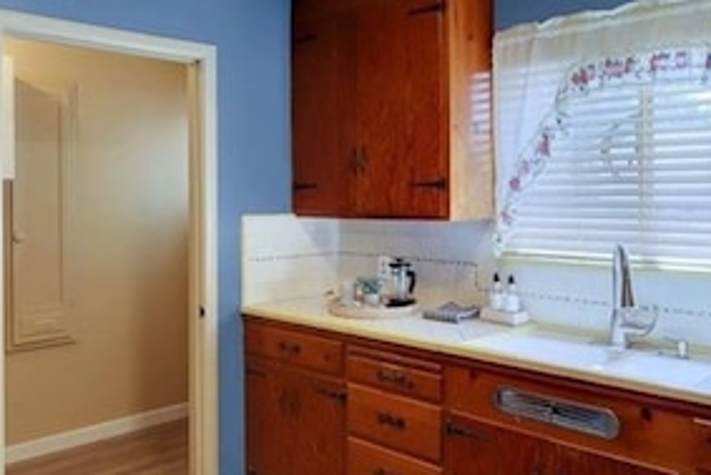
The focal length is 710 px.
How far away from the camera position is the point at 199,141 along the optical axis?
327cm

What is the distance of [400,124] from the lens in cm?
308

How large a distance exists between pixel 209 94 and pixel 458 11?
1.19 m

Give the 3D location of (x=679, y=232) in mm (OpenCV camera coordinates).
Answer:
(1175, -24, 2530)

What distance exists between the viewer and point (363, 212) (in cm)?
328

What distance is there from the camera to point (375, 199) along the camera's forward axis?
3.22 m

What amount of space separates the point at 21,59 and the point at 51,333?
5.20 ft

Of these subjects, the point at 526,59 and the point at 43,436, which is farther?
the point at 43,436

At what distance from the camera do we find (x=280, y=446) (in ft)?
10.8

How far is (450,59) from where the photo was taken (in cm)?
291

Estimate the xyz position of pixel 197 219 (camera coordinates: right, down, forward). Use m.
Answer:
(-0.73, -0.09, 3.30)

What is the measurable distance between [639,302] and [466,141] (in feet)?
3.13

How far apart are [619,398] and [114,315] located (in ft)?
10.9

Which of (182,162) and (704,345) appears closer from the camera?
(704,345)

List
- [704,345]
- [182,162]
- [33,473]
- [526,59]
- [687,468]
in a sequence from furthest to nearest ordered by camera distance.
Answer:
[182,162], [33,473], [526,59], [704,345], [687,468]

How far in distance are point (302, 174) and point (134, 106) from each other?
5.12ft

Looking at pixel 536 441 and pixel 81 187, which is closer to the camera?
pixel 536 441

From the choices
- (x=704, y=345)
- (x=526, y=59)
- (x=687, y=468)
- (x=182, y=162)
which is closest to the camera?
(x=687, y=468)

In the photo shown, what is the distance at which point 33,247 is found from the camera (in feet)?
13.6

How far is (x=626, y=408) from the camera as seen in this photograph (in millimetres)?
2085

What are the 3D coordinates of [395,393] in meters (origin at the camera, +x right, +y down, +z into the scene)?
(0.16, 0.59, 2.76)

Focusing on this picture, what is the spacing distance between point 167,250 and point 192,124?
1.65 meters

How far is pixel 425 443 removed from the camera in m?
2.66
